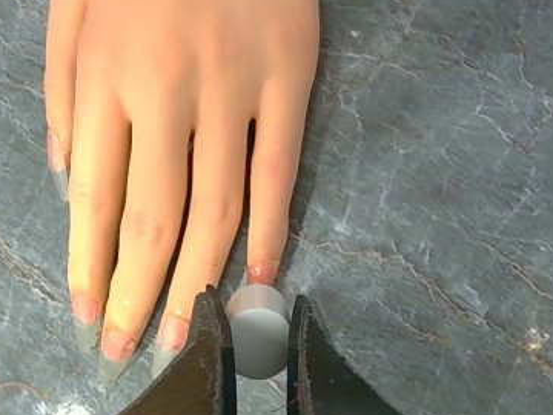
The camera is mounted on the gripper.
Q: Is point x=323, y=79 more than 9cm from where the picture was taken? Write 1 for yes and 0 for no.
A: 1
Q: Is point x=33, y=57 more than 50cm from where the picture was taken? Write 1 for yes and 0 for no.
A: 0
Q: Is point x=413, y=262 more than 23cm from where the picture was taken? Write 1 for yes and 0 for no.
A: 0
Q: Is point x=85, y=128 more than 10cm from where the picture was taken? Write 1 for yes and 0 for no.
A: 1
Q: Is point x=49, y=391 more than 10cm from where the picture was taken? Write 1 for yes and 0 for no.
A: 1
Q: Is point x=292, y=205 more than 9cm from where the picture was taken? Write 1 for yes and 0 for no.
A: 1
